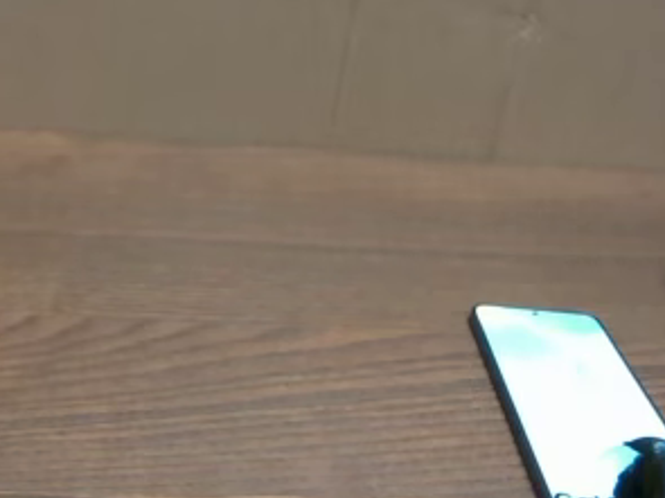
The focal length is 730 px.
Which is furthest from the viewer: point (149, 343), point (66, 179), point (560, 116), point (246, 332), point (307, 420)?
point (560, 116)

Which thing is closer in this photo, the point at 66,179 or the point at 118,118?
the point at 66,179

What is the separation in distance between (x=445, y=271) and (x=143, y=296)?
19.9 centimetres

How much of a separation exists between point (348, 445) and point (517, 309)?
158mm

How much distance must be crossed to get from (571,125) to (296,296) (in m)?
0.360

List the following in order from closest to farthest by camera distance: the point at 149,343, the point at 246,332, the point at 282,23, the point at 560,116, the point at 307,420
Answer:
the point at 307,420 → the point at 149,343 → the point at 246,332 → the point at 282,23 → the point at 560,116

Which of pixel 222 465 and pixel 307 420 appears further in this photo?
pixel 307 420

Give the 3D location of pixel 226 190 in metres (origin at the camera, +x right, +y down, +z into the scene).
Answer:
(-0.081, -0.044, 0.543)

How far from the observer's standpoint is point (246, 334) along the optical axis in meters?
0.398

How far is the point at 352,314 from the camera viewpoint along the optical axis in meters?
0.432

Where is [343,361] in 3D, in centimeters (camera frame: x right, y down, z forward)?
(0.4, 5.9, 39.3)

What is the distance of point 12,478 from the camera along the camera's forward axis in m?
0.286

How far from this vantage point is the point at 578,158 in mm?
698

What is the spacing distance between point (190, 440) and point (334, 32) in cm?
38.2

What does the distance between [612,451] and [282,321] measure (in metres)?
0.173

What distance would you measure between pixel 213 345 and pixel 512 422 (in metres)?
0.153

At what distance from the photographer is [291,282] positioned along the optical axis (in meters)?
0.449

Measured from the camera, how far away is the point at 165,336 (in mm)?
383

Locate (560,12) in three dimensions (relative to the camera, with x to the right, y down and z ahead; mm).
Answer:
(181, -193, 628)

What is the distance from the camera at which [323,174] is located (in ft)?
1.953

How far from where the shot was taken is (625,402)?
1.293ft

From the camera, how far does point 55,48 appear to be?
55.3cm

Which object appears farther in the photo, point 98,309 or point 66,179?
point 66,179
